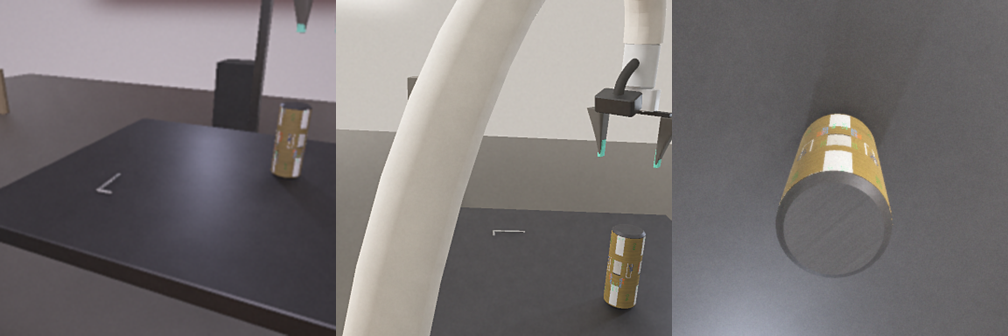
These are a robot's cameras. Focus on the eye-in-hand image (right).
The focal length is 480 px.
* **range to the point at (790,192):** 0.213 m.
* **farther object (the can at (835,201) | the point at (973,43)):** The point at (973,43).
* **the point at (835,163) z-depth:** 0.221 m.
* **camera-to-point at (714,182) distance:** 0.352 m.
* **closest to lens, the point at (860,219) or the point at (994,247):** The point at (860,219).
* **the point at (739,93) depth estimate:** 0.332 m.
